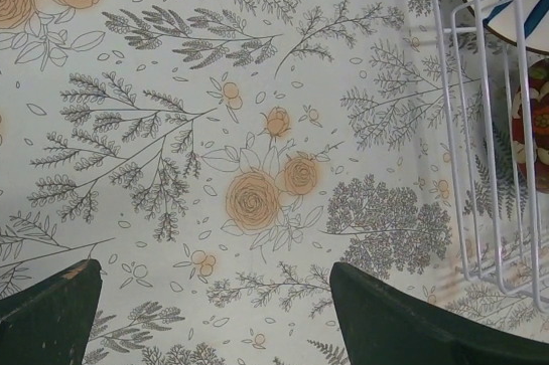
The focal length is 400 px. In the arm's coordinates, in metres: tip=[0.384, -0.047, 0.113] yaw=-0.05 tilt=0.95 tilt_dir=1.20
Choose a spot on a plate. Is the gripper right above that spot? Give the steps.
Plate: at (499, 15)
Spot straight below the gripper: (153, 254)
Gap right in the image: about 0.254 m
Gap up in the image: about 0.179 m
Image right, in the arm's axes = (cos(yaw), sin(yaw)) = (cos(-0.05), sin(-0.05)) = (0.999, -0.050)
Image up, in the arm's axes = (-sin(yaw), cos(yaw)) = (0.050, 0.999)
Move = gap right * image right + gap up * image up = 0.254 * (0.999, -0.050) + 0.179 * (0.050, 0.999) = (0.263, 0.166) m
Target = tip + move = (0.384, -0.047) + (0.263, 0.166) = (0.647, 0.119) m
Length of the move = sqrt(0.263^2 + 0.166^2) = 0.311 m
Lined up (within 0.02 m)? 0.311 >= 0.02, so no
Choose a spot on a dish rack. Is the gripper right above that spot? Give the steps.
Dish rack: at (519, 274)
Spot straight below the gripper: (153, 254)
Gap right in the image: about 0.353 m
Gap up in the image: about -0.026 m
Image right, in the arm's axes = (cos(yaw), sin(yaw)) = (cos(-0.05), sin(-0.05)) = (0.999, -0.050)
Image up, in the arm's axes = (-sin(yaw), cos(yaw)) = (0.050, 0.999)
Move = gap right * image right + gap up * image up = 0.353 * (0.999, -0.050) + (-0.026) * (0.050, 0.999) = (0.351, -0.044) m
Target = tip + move = (0.384, -0.047) + (0.351, -0.044) = (0.735, -0.091) m
Length of the move = sqrt(0.351^2 + (-0.044)^2) = 0.354 m
Lined up (within 0.02 m)? 0.354 >= 0.02, so no
